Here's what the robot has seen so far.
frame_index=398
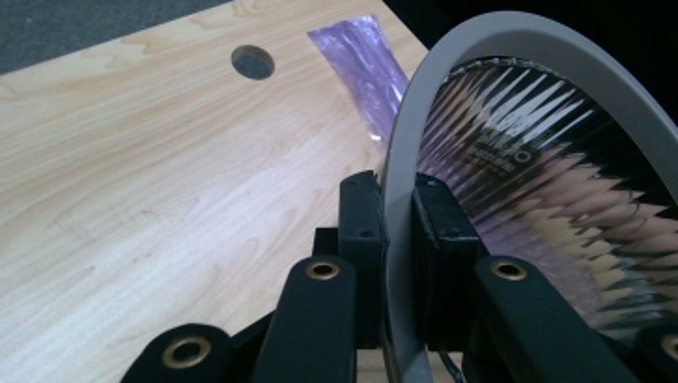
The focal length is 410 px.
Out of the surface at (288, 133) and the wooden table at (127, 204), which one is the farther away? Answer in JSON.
{"value": "surface at (288, 133)"}
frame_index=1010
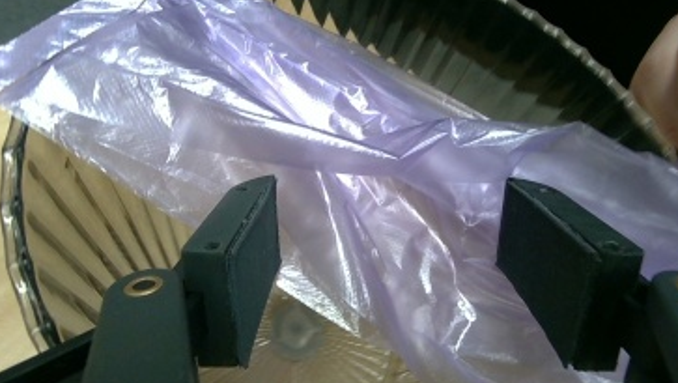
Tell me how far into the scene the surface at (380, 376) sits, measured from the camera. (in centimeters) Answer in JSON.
{"value_cm": 31.5}
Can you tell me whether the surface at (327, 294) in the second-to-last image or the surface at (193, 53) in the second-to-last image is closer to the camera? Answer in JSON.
{"value": "surface at (327, 294) in the second-to-last image"}
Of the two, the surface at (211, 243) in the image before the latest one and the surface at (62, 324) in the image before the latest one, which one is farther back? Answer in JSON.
{"value": "surface at (211, 243) in the image before the latest one"}
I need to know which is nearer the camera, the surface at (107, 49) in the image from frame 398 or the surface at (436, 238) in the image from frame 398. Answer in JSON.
{"value": "surface at (436, 238) in the image from frame 398"}
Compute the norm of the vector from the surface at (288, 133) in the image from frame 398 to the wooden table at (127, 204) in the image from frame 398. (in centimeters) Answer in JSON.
{"value_cm": 17.1}
